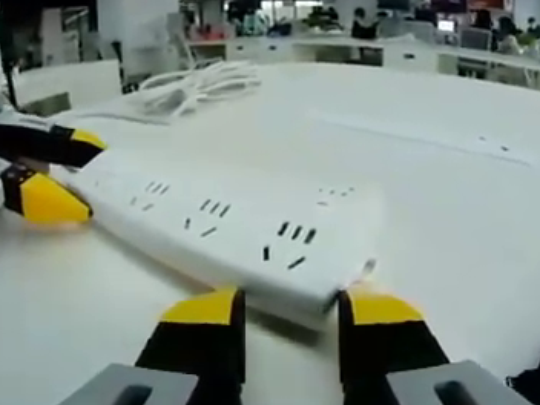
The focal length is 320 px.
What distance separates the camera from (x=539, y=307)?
111 millimetres

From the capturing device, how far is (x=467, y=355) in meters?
0.105

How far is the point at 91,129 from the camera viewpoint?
1.344 ft

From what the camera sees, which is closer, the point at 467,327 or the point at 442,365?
the point at 442,365

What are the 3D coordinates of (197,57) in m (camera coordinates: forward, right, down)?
(3.081, -0.785, -1.485)

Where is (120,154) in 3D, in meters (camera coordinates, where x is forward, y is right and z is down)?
(0.239, -0.121, -0.035)

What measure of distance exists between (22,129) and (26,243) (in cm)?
9.9

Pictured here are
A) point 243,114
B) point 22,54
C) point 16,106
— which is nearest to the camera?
point 243,114

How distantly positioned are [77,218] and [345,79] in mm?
639

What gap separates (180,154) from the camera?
31.1 centimetres

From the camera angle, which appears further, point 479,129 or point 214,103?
point 214,103

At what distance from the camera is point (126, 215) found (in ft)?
0.569

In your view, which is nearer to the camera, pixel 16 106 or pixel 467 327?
pixel 467 327

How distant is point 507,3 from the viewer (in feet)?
10.993

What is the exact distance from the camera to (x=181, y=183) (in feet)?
0.657

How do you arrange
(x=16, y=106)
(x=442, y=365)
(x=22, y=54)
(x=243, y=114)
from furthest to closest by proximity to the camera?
1. (x=22, y=54)
2. (x=16, y=106)
3. (x=243, y=114)
4. (x=442, y=365)

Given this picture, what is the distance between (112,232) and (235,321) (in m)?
0.129

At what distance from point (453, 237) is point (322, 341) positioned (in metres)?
0.105

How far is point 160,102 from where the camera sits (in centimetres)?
45.4

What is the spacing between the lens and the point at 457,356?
0.105 meters

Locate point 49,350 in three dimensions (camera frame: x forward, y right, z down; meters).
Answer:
(0.116, -0.104, 0.075)

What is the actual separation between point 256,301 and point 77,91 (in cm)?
212.0

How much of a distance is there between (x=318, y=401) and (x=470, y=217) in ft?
0.509
